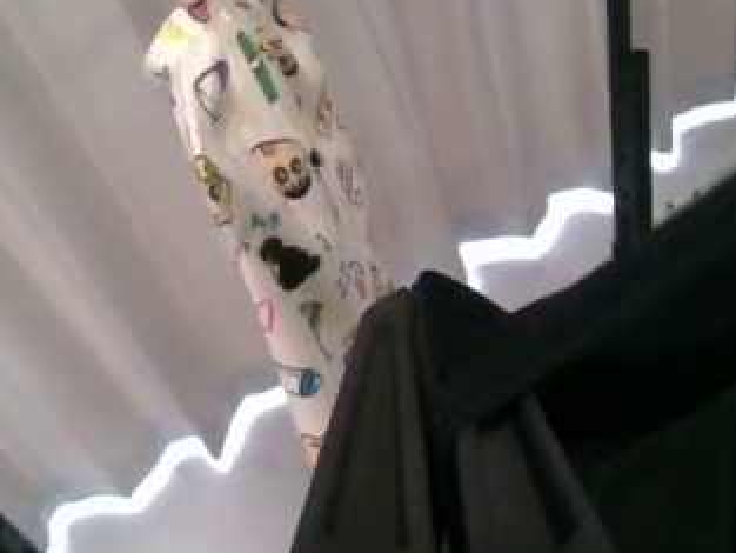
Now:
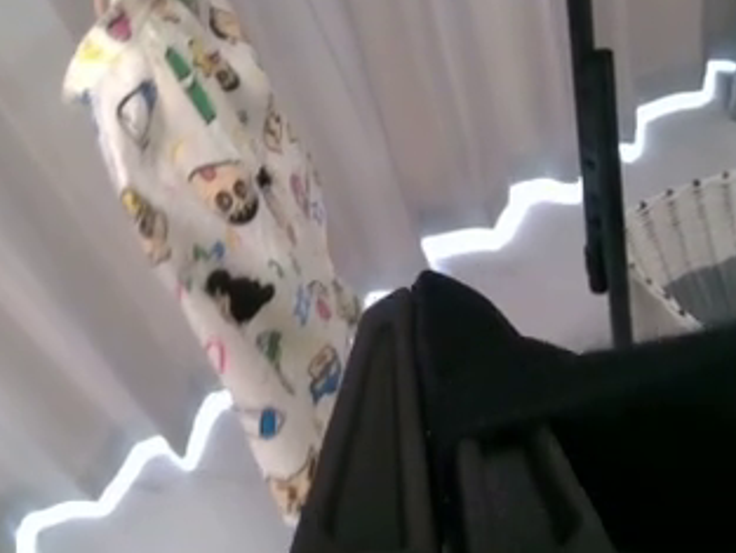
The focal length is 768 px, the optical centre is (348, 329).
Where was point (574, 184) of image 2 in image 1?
[607, 193]
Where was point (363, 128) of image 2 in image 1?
[401, 131]
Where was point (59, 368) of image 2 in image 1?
[99, 358]
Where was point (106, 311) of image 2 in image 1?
[146, 304]
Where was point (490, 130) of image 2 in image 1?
[525, 137]
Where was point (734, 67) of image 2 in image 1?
out of view
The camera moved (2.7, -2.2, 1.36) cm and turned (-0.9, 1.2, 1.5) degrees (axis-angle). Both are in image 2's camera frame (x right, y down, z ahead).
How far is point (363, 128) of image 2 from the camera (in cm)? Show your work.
In image 1: (401, 131)
Lens distortion: small
Corrected for the turn = (401, 131) rotated by (0.9, -1.2, -1.5) degrees = (380, 117)
Shift in x = 380 - 363 = 17 px
Pixels from centre = 380 - 348 = 32 px
Depth = (focal length · move right - pixels from centre · move ahead) / shift = (768 · 2.7 - 32 · 1.36) / 17 = (2073.6 - 43.52) / 17 = 2030.08 / 17 = 119.4 cm
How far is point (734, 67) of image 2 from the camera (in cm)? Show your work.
In image 1: out of view, so can't triangulate
Depth by eye ≈ 162.2 cm
